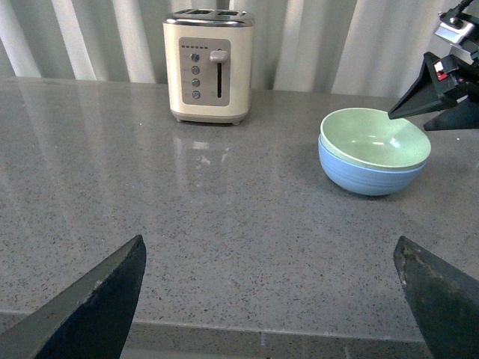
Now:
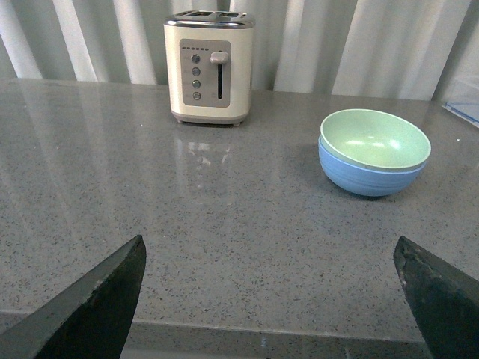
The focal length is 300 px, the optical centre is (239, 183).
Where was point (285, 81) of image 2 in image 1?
[285, 80]
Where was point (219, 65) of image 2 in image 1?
[219, 63]
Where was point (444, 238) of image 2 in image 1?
[444, 237]
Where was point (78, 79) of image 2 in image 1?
[77, 78]
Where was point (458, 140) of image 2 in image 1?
[458, 139]
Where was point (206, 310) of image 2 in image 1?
[205, 309]
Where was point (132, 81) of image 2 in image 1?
[132, 80]
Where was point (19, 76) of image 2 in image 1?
[18, 75]
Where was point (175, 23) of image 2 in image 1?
[174, 21]
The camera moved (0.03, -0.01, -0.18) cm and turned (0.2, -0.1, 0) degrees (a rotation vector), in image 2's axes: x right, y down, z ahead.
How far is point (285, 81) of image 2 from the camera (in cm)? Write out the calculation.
In image 1: (285, 80)
Lens distortion: small
Without the rotation = (285, 80) rotated by (-0.2, 0.1, 0) degrees = (285, 81)
Parallax in x = 285 - 285 = 0 px, too small to triangulate
Depth by eye: about 78.1 cm
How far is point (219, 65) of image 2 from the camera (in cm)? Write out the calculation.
In image 1: (219, 63)
Lens distortion: small
Without the rotation = (219, 63) rotated by (-0.2, 0.1, 0) degrees = (220, 64)
Parallax in x = 220 - 219 = 1 px, too small to triangulate
Depth by eye: about 49.4 cm
